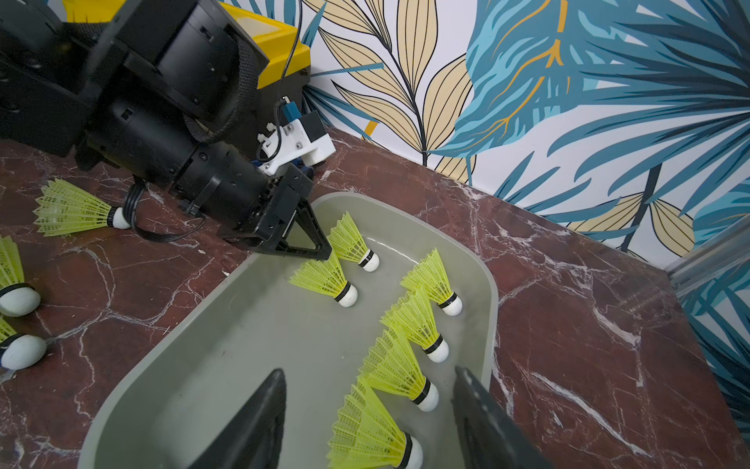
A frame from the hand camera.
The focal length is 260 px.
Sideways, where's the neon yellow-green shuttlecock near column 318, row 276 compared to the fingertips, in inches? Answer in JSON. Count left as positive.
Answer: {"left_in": 2.4}
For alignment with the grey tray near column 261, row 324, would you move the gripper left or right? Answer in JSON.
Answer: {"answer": "left"}
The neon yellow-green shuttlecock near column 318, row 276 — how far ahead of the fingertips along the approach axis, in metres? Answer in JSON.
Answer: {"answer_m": 0.189}
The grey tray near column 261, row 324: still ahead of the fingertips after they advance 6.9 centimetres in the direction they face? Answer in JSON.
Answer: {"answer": true}
